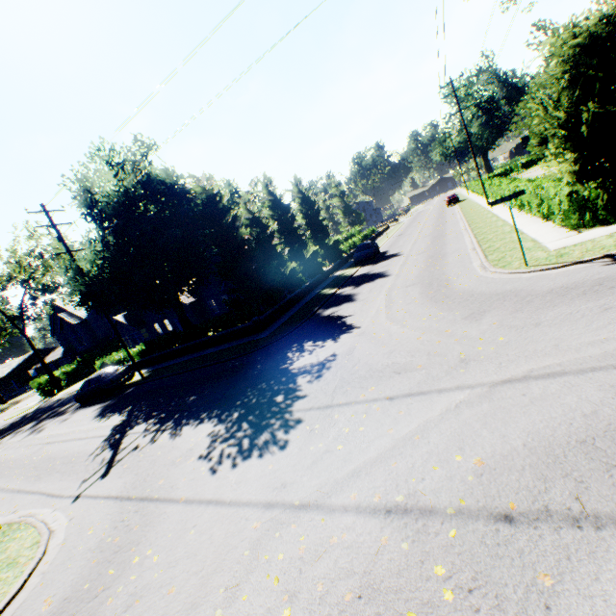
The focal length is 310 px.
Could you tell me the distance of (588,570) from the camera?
2838 millimetres

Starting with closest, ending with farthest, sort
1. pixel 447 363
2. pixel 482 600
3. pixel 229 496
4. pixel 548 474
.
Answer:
pixel 482 600, pixel 548 474, pixel 229 496, pixel 447 363

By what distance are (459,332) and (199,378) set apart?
11866mm

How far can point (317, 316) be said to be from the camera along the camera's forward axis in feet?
55.8

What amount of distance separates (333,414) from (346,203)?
74.0 m

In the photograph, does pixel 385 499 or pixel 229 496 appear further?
pixel 229 496

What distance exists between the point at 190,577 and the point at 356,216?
77.0 metres

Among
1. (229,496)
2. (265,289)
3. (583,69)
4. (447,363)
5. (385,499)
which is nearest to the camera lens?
(385,499)

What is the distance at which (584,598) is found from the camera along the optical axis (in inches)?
106

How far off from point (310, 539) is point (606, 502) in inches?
138

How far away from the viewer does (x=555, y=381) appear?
516cm

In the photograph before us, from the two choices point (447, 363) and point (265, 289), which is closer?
point (447, 363)

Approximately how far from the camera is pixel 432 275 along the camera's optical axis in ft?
48.5

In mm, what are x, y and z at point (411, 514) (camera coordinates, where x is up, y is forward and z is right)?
(-2713, 4047, 1359)

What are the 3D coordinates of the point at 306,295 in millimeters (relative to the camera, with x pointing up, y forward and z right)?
(959, 24547, -115)

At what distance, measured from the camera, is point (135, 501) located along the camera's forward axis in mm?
7102

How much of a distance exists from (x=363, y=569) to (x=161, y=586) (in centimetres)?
321

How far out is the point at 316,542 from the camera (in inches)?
167

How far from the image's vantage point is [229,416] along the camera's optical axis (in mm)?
9359

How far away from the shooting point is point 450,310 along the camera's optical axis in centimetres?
984

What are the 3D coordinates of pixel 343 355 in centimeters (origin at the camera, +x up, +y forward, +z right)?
(-156, 1010, 115)

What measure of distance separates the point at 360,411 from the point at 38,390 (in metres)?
41.9

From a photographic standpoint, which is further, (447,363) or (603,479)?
(447,363)
